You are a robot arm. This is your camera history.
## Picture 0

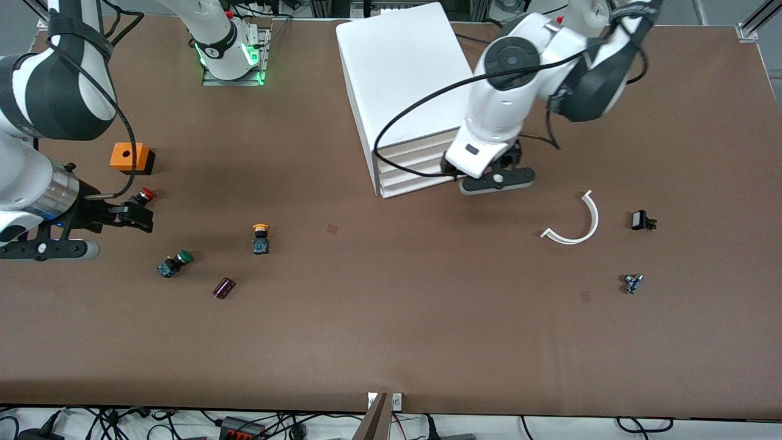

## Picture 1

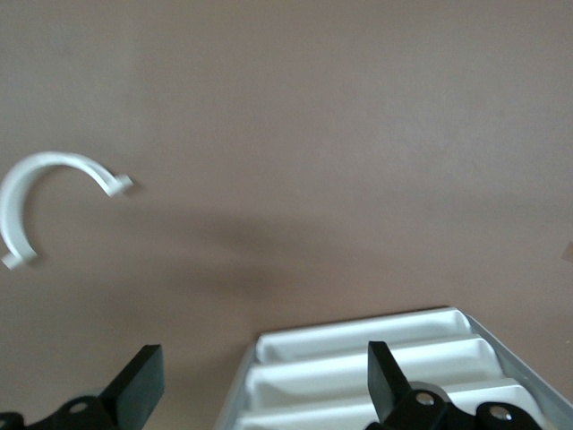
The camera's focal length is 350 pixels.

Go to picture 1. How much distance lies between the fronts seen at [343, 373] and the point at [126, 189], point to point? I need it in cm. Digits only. 34.6
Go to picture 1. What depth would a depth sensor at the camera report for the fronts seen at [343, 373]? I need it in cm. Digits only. 37.4
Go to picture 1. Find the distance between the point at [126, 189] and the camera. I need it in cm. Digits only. 44.8
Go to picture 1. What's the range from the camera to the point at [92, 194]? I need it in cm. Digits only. 45.2
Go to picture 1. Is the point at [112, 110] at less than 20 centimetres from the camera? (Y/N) N
